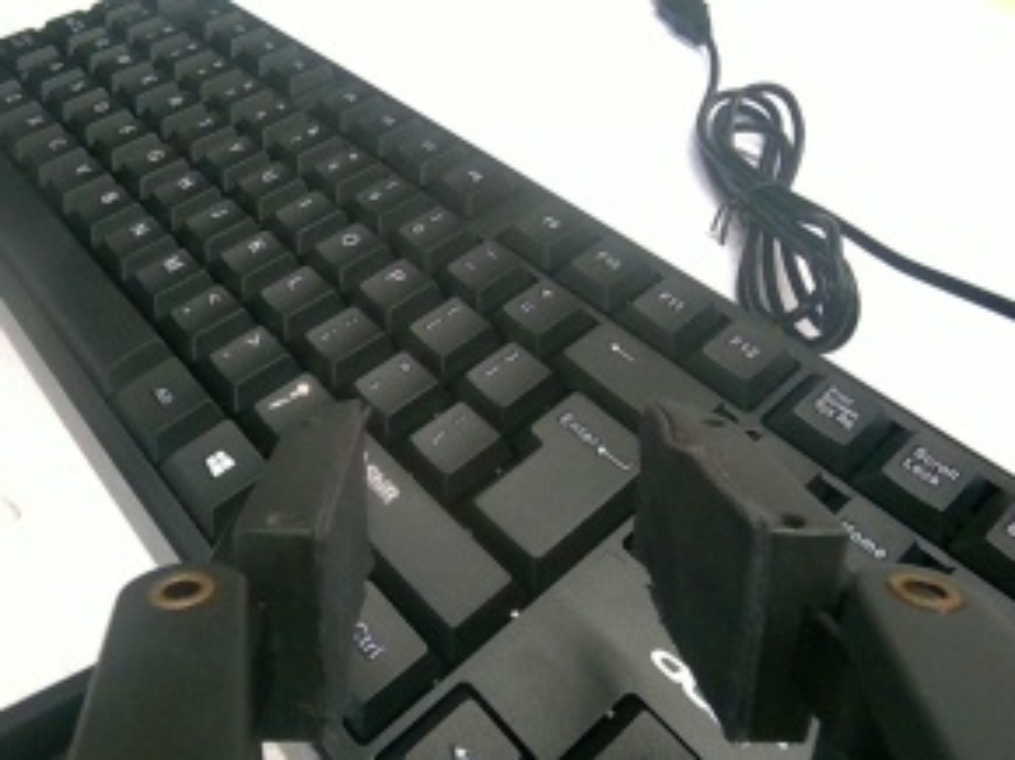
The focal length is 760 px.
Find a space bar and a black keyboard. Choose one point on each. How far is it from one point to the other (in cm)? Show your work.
Space bar: pixel (110, 337), depth ≈ 17.5 cm
Black keyboard: pixel (260, 253), depth ≈ 18.7 cm
Offset in the image plane ≈ 3.9 cm
Depth offset = 18.7 - 17.5 = 1.2 cm
Straight-line distance = √(offset in the image plane² + depth offset²) = √(3.9² + 1.2²) = 4.1 cm
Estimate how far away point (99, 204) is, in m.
0.206
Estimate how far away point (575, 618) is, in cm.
13.0
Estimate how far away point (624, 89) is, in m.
0.272
